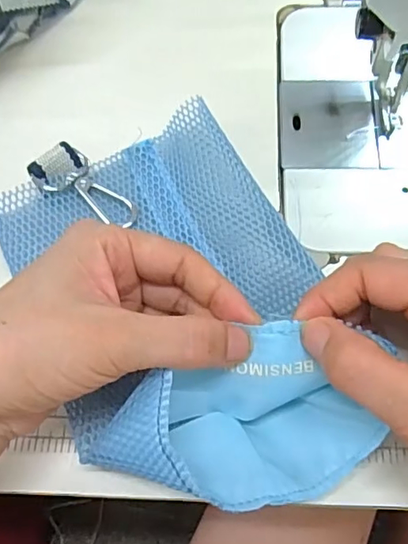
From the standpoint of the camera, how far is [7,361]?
17.9 cm

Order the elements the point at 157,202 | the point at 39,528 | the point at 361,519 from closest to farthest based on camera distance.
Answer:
1. the point at 157,202
2. the point at 361,519
3. the point at 39,528

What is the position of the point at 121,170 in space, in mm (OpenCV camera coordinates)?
(-47, -57, 287)

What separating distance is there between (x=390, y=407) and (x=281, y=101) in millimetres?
199

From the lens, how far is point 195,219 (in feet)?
0.900

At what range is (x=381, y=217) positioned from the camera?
11.04 inches

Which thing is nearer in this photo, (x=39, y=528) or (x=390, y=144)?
(x=390, y=144)

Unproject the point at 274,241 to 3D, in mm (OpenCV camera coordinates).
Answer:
(37, -16, 269)

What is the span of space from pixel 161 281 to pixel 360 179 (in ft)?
0.450

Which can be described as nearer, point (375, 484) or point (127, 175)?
point (375, 484)

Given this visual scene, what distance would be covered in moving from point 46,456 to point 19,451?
0.012m

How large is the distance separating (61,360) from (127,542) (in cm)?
82.5

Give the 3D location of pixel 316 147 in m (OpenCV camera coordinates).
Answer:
(0.067, -0.074, 0.298)

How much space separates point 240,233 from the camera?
10.64 inches

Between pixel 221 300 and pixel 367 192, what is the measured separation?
4.78 inches

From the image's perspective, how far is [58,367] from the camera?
18.2cm

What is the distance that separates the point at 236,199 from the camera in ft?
0.903

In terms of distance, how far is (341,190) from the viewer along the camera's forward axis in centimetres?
28.8

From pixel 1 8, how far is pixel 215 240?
0.643ft

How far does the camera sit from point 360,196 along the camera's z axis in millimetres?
286

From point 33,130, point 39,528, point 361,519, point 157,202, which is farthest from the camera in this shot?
point 39,528

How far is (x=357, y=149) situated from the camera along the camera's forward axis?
295 mm
